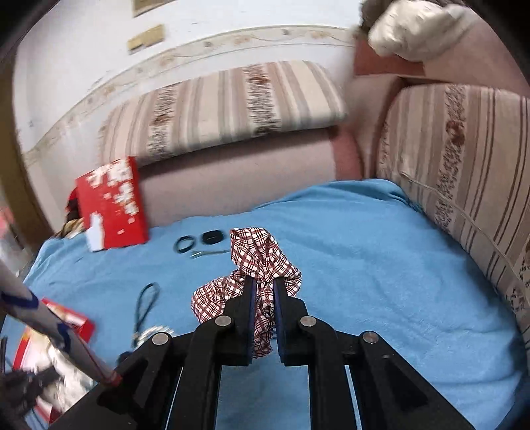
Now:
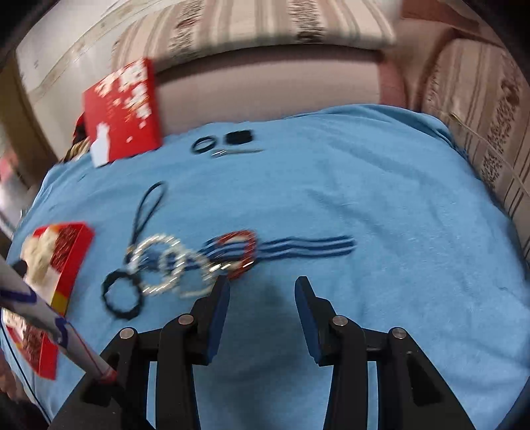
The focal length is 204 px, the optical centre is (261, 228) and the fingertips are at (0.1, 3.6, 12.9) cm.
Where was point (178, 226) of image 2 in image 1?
[170, 320]
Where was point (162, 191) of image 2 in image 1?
[155, 292]
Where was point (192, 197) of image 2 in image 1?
[179, 296]
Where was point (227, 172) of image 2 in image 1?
[204, 272]
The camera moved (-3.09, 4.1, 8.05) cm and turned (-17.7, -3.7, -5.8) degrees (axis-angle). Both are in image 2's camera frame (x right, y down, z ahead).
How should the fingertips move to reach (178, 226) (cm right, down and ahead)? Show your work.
Match in image 1: (170, 320)
Lens distortion: too large to triangulate
Estimated depth ≈ 23.0 cm
Right of the camera ≈ -10.0 cm
Down from the camera ≈ -0.2 cm
From the fingertips = (right, down, depth) - fingertips = (-10.0, -0.2, 23.0) - (0.1, 3.6, 12.9) = (-10.1, -3.8, 10.1) cm
Between the fingers? no
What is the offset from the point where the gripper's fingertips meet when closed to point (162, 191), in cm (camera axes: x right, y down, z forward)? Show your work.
Match in image 1: (155, 292)
Lens distortion: too large to triangulate
Estimated depth ≈ 27.7 cm
Right of the camera ≈ -14.9 cm
Down from the camera ≈ -5.6 cm
From the fingertips = (right, down, depth) - fingertips = (-14.9, -5.6, 27.7) - (0.1, 3.6, 12.9) = (-15.0, -9.2, 14.8) cm
Between the fingers? no
